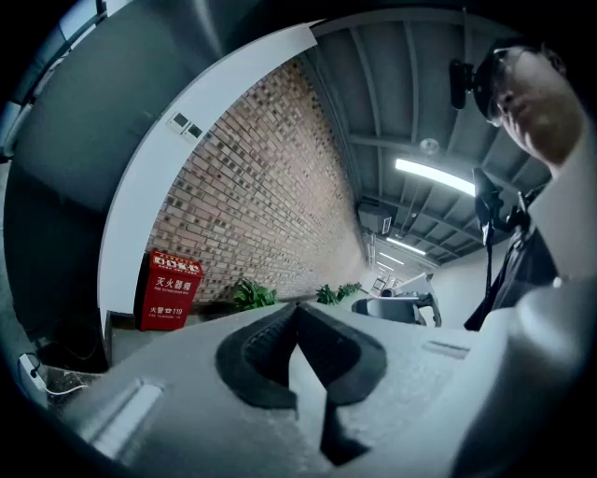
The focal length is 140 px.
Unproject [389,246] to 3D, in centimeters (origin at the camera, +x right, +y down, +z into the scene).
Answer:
(315.1, 42.5, 435.8)

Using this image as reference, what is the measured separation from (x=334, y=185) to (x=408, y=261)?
14.627 ft

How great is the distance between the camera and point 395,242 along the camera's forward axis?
374.5 cm

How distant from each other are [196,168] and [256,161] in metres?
0.499

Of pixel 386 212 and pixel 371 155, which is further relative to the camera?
pixel 386 212

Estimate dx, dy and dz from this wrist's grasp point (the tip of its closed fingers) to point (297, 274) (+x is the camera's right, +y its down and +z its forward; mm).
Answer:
(-31, 634, 2283)

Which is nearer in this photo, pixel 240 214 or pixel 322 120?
pixel 240 214

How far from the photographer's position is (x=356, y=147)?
2078mm

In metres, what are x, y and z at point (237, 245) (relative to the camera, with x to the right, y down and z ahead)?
(-0.580, 0.099, 1.269)

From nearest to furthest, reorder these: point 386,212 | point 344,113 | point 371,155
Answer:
point 344,113 < point 371,155 < point 386,212

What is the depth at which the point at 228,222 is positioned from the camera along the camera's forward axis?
111.6 cm

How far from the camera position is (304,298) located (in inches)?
122.74

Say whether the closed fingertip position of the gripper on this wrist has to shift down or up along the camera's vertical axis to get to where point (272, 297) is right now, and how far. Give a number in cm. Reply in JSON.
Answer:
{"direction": "down", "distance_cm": 57.8}

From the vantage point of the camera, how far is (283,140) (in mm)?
1197

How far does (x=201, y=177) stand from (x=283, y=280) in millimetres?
1773

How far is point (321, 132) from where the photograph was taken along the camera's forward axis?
152.9 centimetres

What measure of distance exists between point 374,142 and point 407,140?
45.4 centimetres

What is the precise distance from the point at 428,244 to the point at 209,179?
16.759ft

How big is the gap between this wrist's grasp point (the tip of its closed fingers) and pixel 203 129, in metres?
0.937

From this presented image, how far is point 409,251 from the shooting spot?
3845 millimetres

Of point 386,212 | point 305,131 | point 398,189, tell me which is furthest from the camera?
point 386,212

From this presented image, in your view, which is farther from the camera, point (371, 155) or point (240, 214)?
point (371, 155)

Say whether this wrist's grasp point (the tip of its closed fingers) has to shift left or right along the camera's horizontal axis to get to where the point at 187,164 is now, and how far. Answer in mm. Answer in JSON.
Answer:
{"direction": "left", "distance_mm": 731}

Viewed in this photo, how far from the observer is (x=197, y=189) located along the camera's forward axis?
83.1 cm

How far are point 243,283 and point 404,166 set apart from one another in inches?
93.00

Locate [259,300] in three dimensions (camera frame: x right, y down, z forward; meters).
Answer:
(-0.355, 0.603, 1.199)

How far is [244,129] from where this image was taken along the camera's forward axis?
2.936 feet
